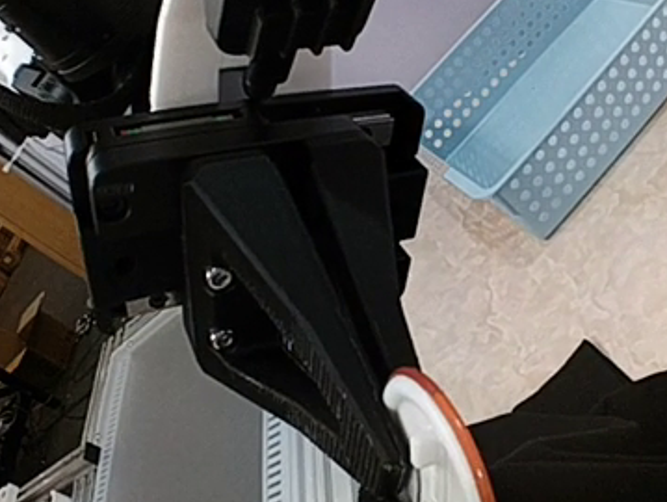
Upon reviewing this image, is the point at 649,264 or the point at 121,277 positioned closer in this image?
the point at 121,277

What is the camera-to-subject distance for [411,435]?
11.2 cm

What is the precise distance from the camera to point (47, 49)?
186 millimetres

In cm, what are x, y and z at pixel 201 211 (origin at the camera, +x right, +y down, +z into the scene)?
(-2.9, -0.9, 13.8)

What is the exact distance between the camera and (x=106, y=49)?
190 millimetres

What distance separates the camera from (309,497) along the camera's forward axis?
531mm

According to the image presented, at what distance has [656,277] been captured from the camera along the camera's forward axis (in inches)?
15.84

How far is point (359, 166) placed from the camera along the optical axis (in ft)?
0.492

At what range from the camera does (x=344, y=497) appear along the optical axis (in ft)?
1.637

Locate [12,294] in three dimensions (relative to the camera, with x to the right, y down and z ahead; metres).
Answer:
(-2.806, 0.393, 5.047)

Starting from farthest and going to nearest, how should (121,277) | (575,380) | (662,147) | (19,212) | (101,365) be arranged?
(19,212), (101,365), (662,147), (575,380), (121,277)

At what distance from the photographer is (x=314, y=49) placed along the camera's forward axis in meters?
0.133

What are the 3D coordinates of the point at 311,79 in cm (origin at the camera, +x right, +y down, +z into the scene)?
(-0.7, -4.7, 16.9)

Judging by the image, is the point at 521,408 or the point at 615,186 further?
the point at 615,186

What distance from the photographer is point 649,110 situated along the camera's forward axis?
0.473m

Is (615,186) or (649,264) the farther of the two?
(615,186)

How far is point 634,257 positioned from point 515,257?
0.362 ft

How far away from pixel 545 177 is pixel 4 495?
40.73 inches

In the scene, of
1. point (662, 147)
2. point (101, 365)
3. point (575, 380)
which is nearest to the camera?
point (575, 380)

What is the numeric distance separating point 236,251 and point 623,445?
1.018ft

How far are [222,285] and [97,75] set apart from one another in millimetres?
97

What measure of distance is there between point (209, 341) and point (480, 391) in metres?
0.347

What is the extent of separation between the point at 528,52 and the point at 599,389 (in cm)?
39.6
